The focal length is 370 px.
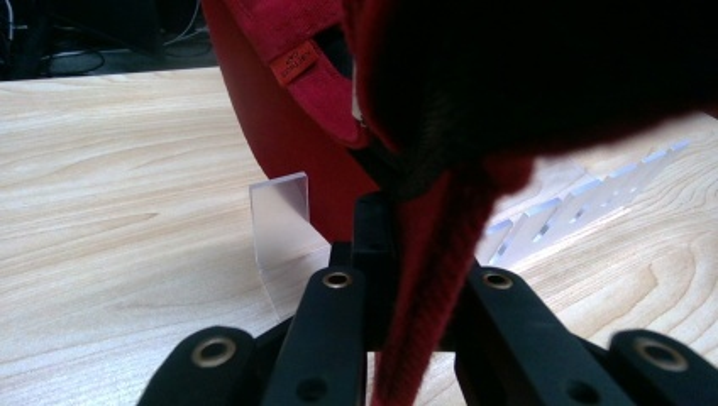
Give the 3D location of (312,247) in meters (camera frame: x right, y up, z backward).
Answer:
(-0.029, -0.026, -0.221)

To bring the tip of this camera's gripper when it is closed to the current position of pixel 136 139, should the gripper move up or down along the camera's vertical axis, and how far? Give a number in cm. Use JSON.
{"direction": "up", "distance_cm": 5.4}

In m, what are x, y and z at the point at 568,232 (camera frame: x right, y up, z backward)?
(0.149, -0.020, -0.261)

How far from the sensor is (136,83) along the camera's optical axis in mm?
312

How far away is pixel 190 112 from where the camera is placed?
299 millimetres

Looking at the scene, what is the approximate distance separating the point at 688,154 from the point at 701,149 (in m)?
0.03

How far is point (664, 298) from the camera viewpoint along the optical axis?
242 millimetres

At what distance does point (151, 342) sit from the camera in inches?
6.85

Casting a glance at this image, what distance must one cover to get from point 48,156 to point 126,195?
6.7 centimetres

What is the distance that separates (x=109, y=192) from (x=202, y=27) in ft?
5.45

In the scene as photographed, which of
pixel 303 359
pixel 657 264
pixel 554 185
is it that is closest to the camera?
pixel 303 359

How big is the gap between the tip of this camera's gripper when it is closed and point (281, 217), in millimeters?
89

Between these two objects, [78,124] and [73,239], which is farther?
[78,124]

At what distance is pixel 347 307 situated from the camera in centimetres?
6.7

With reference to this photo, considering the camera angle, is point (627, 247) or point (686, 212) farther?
point (686, 212)

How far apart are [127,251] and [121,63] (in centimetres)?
156.3

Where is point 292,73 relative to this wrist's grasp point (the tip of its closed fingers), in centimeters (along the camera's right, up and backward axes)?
(-3.1, 4.8, -0.4)

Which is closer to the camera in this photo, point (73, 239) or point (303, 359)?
point (303, 359)

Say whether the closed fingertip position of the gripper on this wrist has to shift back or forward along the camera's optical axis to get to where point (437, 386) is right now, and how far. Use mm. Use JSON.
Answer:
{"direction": "forward", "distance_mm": 69}

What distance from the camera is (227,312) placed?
0.623ft

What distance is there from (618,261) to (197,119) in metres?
0.34

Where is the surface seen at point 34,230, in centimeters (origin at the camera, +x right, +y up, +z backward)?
(-18.3, -1.5, -20.4)

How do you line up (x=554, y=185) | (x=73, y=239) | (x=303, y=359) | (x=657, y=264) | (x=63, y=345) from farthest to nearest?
(x=554, y=185) > (x=657, y=264) > (x=73, y=239) > (x=63, y=345) > (x=303, y=359)

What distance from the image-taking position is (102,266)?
196 mm

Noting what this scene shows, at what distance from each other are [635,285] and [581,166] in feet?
0.41

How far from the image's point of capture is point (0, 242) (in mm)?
197

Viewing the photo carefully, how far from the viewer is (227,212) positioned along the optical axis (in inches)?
9.23
